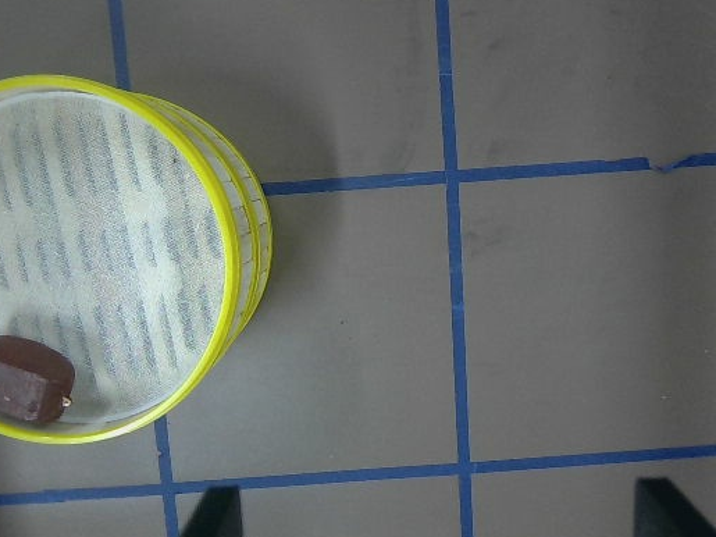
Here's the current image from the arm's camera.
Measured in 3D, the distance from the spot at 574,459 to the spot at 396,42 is 36.0 cm.
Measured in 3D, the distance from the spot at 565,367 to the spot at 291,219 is 24.7 cm.
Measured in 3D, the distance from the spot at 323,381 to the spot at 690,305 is 29.8 cm.
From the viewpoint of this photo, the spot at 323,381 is 52.1 cm away.
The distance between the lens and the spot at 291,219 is 50.0 cm.
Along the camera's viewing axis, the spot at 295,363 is 51.9 cm out.
